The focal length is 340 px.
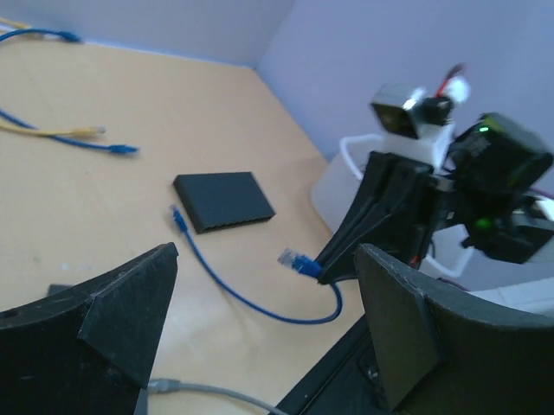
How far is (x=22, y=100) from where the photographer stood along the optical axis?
18.38 inches

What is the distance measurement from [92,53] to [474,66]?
740 millimetres

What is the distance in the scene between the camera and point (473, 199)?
1.075 feet

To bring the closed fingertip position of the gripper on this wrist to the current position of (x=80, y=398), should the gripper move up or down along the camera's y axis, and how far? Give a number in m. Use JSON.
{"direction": "down", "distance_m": 0.028}

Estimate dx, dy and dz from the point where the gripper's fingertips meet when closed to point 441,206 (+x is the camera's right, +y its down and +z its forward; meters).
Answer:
(0.139, -0.021, 0.129)

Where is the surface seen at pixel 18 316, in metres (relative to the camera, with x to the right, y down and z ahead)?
(-0.056, 0.022, 0.072)

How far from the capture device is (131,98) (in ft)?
1.966

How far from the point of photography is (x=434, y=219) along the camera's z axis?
282mm

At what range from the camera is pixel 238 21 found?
81.0cm

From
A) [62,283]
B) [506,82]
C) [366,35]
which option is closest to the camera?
[62,283]

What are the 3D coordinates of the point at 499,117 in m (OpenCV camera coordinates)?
(0.191, -0.083, 0.290)

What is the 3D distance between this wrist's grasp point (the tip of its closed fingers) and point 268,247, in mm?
434

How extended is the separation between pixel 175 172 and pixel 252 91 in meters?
0.426

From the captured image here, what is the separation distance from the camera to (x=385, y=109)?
0.901 ft

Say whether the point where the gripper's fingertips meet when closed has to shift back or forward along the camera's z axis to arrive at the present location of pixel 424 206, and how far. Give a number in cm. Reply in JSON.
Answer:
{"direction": "forward", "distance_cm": 12.9}

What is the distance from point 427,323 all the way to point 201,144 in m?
0.603

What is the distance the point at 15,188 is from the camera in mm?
393

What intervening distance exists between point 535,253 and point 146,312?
15.16 inches

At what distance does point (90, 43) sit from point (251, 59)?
447 millimetres

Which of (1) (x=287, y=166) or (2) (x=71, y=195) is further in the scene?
(1) (x=287, y=166)

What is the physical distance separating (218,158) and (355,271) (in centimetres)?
42.6

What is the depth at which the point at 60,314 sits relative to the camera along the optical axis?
2.90 inches

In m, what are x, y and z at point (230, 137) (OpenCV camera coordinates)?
(-0.101, -0.155, 0.703)

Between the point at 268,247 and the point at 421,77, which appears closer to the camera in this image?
the point at 268,247

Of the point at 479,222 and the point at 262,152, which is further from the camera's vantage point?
the point at 262,152

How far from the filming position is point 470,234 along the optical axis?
0.343 metres

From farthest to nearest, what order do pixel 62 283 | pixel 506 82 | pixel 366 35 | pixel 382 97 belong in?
pixel 366 35
pixel 506 82
pixel 62 283
pixel 382 97
